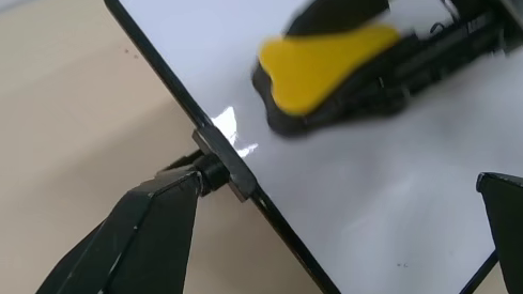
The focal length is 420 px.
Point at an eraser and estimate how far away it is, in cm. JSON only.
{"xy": [323, 73], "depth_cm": 15.7}
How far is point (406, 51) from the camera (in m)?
0.156
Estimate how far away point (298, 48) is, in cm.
16.1
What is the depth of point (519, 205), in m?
0.089
